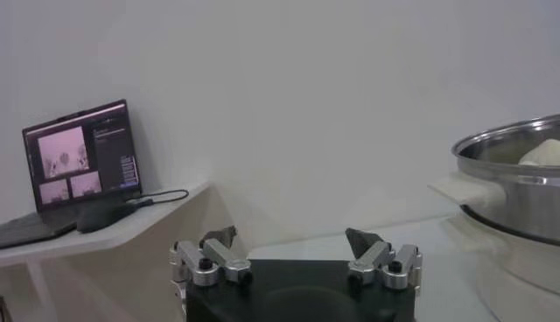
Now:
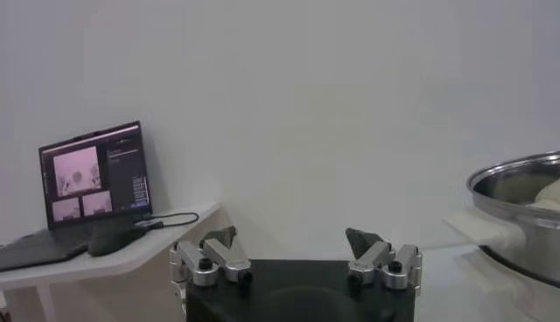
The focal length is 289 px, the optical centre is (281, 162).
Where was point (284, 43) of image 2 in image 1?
[272, 15]
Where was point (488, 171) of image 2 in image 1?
[474, 139]
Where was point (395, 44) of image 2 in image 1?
[384, 14]
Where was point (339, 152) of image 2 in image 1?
[328, 127]
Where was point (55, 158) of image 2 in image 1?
[40, 140]
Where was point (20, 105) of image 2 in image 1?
out of view
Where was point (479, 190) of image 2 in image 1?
[464, 155]
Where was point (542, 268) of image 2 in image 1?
[520, 223]
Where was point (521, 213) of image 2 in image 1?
[503, 172]
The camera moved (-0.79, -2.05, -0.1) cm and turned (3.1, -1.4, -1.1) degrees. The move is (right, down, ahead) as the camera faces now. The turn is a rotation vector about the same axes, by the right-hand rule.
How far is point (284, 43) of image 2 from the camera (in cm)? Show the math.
Match in image 1: (272, 15)
Lens distortion: small
Corrected for the turn = (272, 15) rotated by (-3.1, 1.4, 1.1) degrees = (282, 34)
Shift in y = 34 − 43 = -9 px, too small to triangulate
Depth ≈ 69.8 cm
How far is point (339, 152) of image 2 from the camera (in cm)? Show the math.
Match in image 1: (328, 127)
Lens distortion: small
Corrected for the turn = (328, 127) rotated by (-3.1, 1.4, 1.1) degrees = (336, 144)
Shift in y = 144 − 152 = -8 px, too small to triangulate
Depth ≈ 69.4 cm
